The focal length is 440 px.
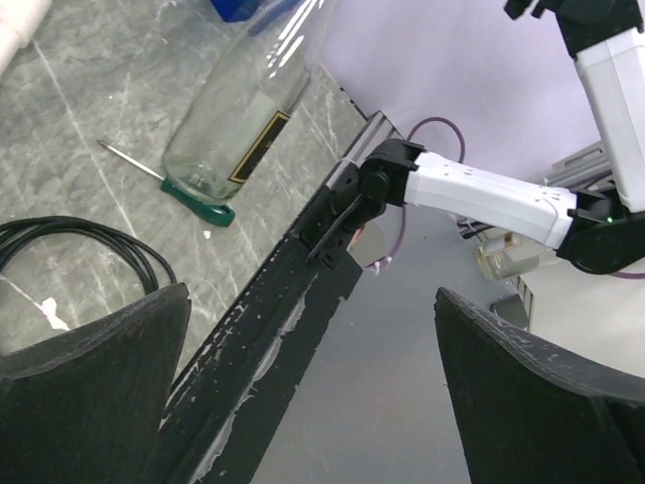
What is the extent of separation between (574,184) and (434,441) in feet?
1.630

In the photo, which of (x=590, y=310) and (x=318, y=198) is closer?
(x=318, y=198)

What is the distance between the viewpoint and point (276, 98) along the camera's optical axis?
0.376m

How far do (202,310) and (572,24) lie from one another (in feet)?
1.470

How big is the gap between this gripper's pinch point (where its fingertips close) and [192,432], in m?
0.331

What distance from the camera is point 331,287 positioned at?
23.33 inches

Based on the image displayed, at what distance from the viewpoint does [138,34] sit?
20.98 inches

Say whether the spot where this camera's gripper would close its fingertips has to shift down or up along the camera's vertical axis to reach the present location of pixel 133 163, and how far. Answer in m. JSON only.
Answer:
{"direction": "up", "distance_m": 0.102}

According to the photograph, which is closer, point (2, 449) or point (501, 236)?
point (2, 449)

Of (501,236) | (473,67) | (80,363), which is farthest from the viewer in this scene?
(501,236)

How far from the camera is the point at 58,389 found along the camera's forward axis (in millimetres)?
78

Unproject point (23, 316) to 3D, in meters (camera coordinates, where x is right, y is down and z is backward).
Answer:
(-0.245, 0.061, -0.357)

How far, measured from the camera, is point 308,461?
1.572 ft

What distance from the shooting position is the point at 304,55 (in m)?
0.373

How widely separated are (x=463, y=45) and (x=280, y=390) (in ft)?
1.998

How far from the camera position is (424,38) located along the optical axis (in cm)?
73.2

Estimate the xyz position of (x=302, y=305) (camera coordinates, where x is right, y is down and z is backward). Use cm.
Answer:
(-2.5, 7.9, -54.9)

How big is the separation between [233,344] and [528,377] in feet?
1.391

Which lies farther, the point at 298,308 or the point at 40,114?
the point at 298,308

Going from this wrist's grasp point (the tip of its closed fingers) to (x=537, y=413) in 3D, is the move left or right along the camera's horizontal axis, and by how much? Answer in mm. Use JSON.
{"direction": "right", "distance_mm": 42}

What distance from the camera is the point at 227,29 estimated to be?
2.109 feet

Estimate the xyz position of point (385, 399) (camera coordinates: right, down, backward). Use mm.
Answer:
(86, 214, -588)

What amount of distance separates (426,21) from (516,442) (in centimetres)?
75.7

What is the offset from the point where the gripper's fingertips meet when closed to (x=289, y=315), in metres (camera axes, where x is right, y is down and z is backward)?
(-0.036, 0.071, -0.383)

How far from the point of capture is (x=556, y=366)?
81mm

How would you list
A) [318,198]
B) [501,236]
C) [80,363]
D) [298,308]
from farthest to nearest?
[501,236] > [318,198] > [298,308] > [80,363]

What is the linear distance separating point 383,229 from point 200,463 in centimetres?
44.3
